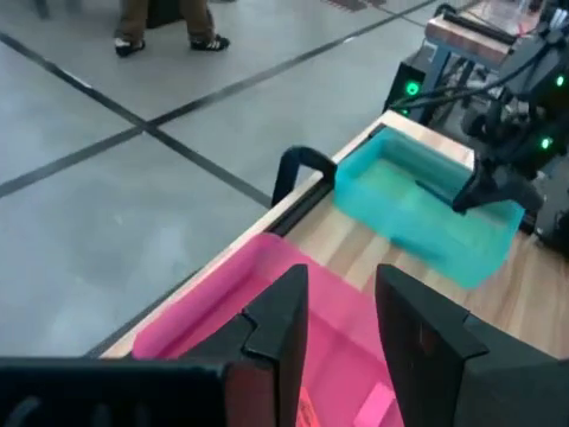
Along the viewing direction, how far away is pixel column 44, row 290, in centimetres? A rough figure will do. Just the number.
138
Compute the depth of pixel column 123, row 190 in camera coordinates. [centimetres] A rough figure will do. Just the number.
178
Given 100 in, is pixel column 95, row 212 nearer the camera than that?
Yes.
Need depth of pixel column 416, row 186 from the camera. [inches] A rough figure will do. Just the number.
25
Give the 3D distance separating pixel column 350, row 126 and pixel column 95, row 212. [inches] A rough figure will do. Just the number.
63
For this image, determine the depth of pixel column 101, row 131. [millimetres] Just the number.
2065
